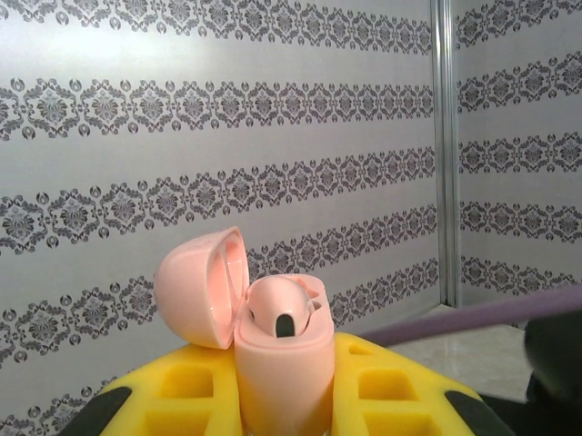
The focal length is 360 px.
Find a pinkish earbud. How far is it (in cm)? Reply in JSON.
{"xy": [279, 303], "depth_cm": 6.9}
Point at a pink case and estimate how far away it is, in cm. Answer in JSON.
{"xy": [206, 302], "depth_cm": 6.7}
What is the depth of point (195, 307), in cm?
6.7
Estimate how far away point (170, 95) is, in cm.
51.2
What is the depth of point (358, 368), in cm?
7.0
